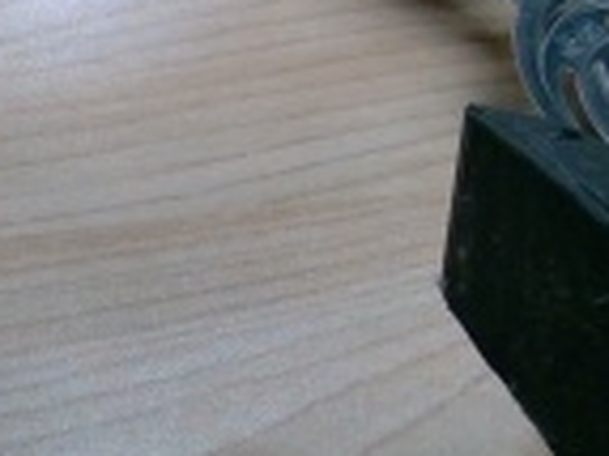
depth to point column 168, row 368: 12.6 centimeters
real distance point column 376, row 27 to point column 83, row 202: 7.4 centimeters
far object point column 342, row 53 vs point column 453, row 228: point column 342, row 53
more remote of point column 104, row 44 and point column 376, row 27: point column 376, row 27
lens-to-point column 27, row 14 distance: 15.6 centimeters
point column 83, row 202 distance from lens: 13.7 centimeters
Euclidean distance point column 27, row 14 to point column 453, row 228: 8.9 centimeters
